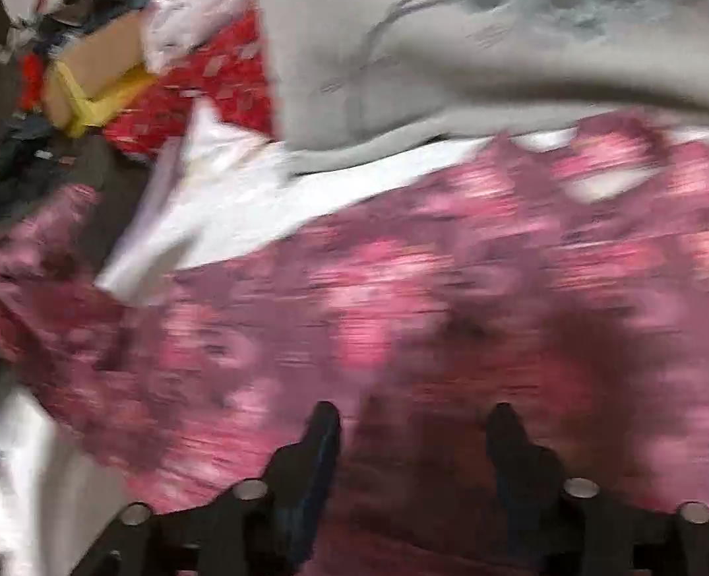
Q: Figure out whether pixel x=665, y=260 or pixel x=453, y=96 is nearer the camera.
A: Pixel x=665, y=260
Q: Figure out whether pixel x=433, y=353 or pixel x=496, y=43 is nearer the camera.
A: Pixel x=433, y=353
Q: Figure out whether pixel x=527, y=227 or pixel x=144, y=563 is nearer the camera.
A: Pixel x=144, y=563
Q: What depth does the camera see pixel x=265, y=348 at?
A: 17.6 centimetres
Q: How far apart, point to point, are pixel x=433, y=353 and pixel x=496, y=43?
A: 19.8 centimetres
